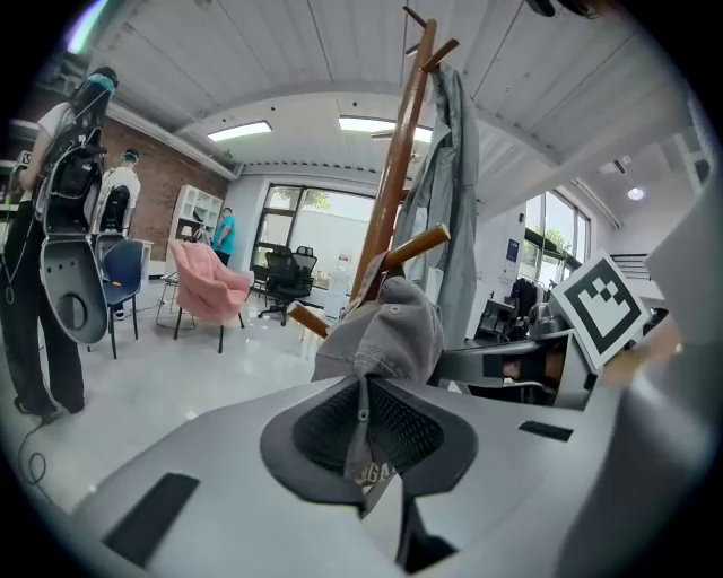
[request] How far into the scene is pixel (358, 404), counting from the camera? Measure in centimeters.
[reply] About 9.9 cm.
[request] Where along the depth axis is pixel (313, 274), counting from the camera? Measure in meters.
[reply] 3.595 m or so.
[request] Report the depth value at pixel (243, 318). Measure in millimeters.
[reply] 2044 mm or so.
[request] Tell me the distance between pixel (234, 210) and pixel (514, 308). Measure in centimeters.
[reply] I'd say 646.0 cm.
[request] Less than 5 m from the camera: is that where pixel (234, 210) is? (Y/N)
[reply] Y
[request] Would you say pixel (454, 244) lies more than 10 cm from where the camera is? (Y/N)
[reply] Y
